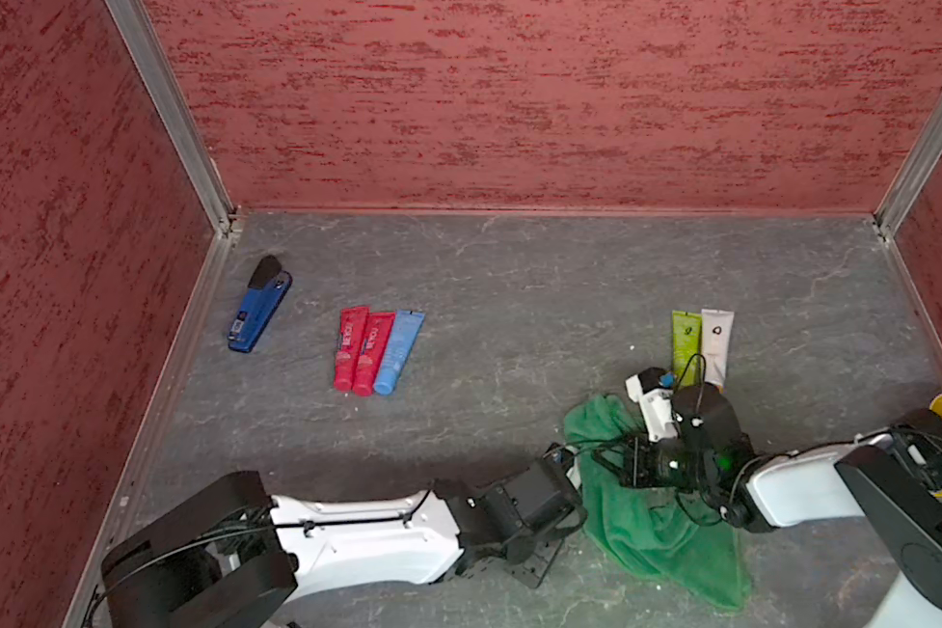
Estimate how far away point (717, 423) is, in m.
0.758
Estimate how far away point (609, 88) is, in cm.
105.6
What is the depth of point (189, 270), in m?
1.183
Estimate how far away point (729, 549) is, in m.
0.858
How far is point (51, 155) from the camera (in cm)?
82.5
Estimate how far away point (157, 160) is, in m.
1.073
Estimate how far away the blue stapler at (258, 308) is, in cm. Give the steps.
Physical size ~ 14.8 cm
Endpoints: (237, 350), (279, 265)
Size in pixels = sqrt((279 - 237)**2 + (350 - 265)**2) = 95 px
Focal length ~ 700 px
Depth = focal length * physical size / size in pixels = 700 * 14.8 / 95 = 109.1 cm
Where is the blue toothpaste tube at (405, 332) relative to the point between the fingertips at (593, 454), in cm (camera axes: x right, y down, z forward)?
-27.4, -15.6, 12.2
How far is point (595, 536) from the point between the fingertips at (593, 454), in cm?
11.0
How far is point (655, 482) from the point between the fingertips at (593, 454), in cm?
11.3
